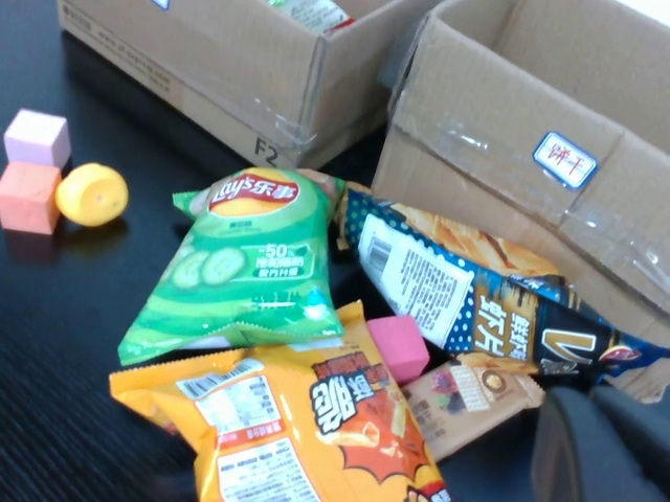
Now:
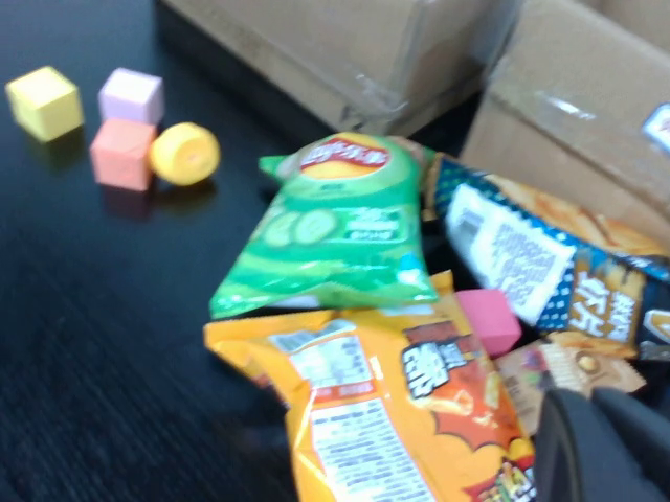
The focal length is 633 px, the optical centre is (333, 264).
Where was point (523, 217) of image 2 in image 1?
[426, 245]
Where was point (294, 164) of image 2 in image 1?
[205, 201]
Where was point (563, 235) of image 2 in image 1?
[463, 261]
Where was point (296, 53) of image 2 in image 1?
[206, 87]
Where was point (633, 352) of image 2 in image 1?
[535, 369]
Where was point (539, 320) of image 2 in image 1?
[446, 343]
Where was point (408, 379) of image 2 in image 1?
[317, 415]
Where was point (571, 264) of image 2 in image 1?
[470, 288]
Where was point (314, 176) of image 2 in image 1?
[224, 213]
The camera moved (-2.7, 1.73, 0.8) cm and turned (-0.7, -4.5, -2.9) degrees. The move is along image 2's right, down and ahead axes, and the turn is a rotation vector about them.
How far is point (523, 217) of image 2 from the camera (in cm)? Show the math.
In image 1: (426, 245)
Lens distortion: small
Without the rotation = (426, 245) rotated by (0.7, 4.5, 2.9) degrees = (479, 243)
Parallax in x = 479 - 523 = -44 px
Pixels from centre = 479 - 333 = 146 px
Depth = (focal length · move right - pixels from centre · move ahead) / parallax = (633 · (-2.7) - 146 · 0.8) / (-44) = (-1709.1 - 116.8) / (-44) = -1825.9 / (-44) = 41.5 cm
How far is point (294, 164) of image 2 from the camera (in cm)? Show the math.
In image 1: (205, 201)
Lens distortion: small
Without the rotation = (205, 201) rotated by (0.7, 4.5, 2.9) degrees = (259, 189)
Parallax in x = 259 - 294 = -35 px
Pixels from centre = 259 - 333 = -74 px
Depth = (focal length · move right - pixels from centre · move ahead) / parallax = (633 · (-2.7) - (-74) · 0.8) / (-35) = (-1709.1 - (-59.2)) / (-35) = -1649.9 / (-35) = 47.1 cm
